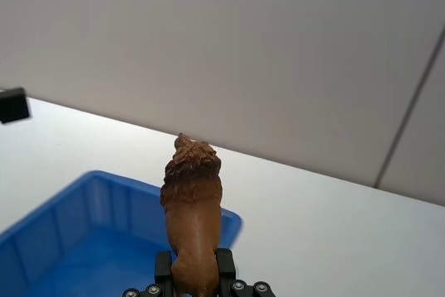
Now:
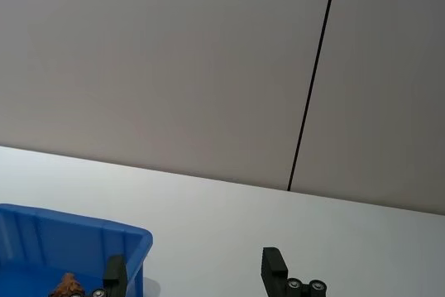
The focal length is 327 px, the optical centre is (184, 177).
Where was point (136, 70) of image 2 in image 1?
[229, 47]
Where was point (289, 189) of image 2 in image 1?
[376, 186]
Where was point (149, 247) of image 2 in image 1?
[239, 231]
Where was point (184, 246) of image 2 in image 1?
[263, 233]
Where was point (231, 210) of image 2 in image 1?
[313, 202]
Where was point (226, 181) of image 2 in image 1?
[308, 170]
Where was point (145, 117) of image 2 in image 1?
[231, 95]
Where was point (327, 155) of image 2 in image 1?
[431, 155]
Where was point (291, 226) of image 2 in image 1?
[380, 227]
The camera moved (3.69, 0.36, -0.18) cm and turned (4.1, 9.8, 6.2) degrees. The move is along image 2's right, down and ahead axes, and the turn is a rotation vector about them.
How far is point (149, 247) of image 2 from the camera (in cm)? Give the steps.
In image 1: (239, 231)
Lens distortion: small
Without the rotation = (239, 231) rotated by (-4.1, -9.8, -6.2) degrees = (190, 251)
Parallax in x = 190 - 149 = 41 px
Pixels from centre = 190 - 184 = 6 px
Depth = (focal length * move right - pixels from centre * move ahead) / parallax = (327 * 3.69 - 6 * (-0.18)) / 41 = (1206.63 - (-1.08)) / 41 = 1207.71 / 41 = 29.5 cm
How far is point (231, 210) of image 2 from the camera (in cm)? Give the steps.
In image 1: (313, 202)
Lens distortion: small
Without the rotation = (313, 202) rotated by (-4.1, -9.8, -6.2) degrees = (256, 213)
Parallax in x = 256 - 231 = 25 px
Pixels from centre = 256 - 184 = 72 px
Depth = (focal length * move right - pixels from centre * move ahead) / parallax = (327 * 3.69 - 72 * (-0.18)) / 25 = (1206.63 - (-12.96)) / 25 = 1219.59 / 25 = 48.8 cm
